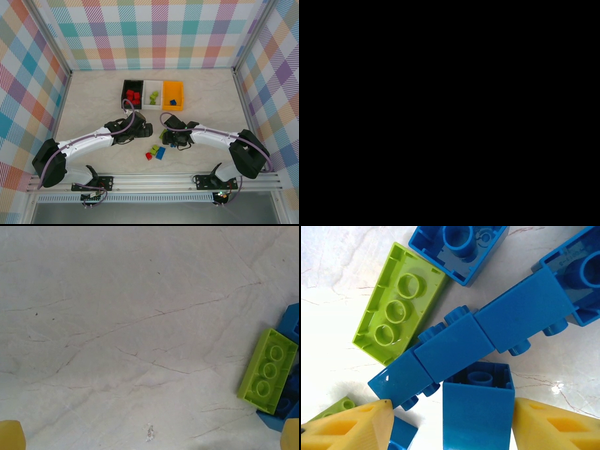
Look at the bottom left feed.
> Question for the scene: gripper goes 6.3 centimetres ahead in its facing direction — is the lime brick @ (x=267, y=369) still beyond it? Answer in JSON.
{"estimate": true}
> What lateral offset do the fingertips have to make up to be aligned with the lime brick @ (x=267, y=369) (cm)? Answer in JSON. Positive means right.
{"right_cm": 9.6}
